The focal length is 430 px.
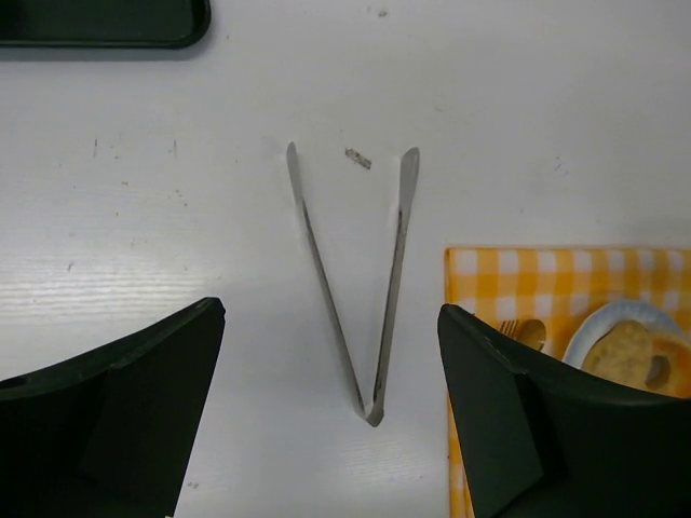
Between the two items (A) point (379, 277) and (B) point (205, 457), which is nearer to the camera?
(B) point (205, 457)

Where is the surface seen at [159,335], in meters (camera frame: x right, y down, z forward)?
(-0.048, 0.018, 0.108)

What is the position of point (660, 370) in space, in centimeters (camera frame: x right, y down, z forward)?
(34.5, 11.8, 46.0)

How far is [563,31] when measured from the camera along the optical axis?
528 mm

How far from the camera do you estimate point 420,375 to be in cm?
43.2

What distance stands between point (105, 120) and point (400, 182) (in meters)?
0.279

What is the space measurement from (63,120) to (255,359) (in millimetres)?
262

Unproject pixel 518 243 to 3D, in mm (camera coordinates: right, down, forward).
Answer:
(197, -22, 481)

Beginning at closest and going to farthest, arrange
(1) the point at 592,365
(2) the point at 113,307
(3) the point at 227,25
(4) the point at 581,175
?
(2) the point at 113,307 → (3) the point at 227,25 → (1) the point at 592,365 → (4) the point at 581,175

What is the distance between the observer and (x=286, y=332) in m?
0.394

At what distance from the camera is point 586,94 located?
532 millimetres

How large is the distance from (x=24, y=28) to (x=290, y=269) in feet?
0.970

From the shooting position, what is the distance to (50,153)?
0.348m

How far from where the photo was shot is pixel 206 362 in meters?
0.138

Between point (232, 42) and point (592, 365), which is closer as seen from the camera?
point (232, 42)

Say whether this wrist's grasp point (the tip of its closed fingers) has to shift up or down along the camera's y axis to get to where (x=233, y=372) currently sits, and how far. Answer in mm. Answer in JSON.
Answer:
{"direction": "down", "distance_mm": 81}

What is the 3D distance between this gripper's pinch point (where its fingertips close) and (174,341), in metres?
0.055

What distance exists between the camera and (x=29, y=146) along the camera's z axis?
1.128 feet

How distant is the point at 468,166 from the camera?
18.50 inches

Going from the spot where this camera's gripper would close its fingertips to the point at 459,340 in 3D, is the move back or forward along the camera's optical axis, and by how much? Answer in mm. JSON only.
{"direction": "back", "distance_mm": 28}

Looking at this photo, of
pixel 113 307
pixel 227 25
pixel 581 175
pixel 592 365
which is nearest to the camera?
pixel 113 307

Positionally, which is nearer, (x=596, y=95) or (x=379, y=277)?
(x=379, y=277)

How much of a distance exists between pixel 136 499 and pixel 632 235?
0.612 metres

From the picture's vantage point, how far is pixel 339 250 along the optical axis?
417 mm

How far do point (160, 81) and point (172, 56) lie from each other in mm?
27

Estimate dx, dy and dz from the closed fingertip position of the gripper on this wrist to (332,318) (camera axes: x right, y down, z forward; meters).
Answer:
(-0.007, 0.037, 0.258)

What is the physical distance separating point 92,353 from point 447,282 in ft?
1.266
